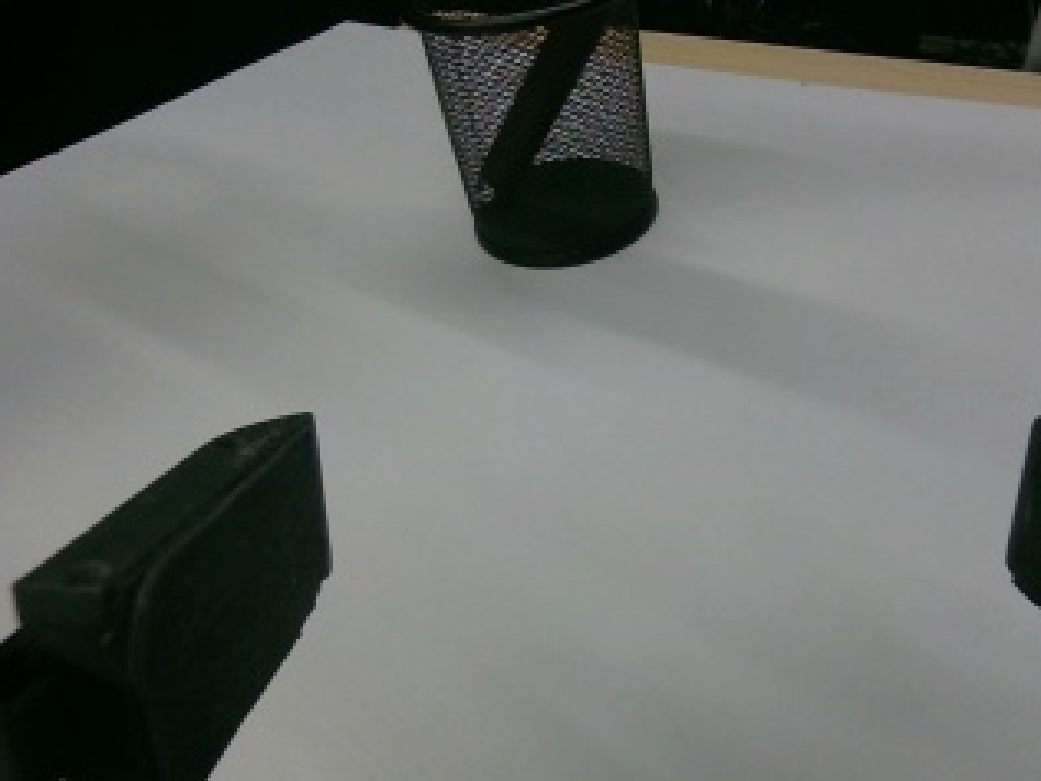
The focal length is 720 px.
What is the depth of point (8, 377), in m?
0.292
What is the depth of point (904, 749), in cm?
15.4
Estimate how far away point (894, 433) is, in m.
0.214
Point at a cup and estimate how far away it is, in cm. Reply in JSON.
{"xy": [551, 140], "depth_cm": 26.1}
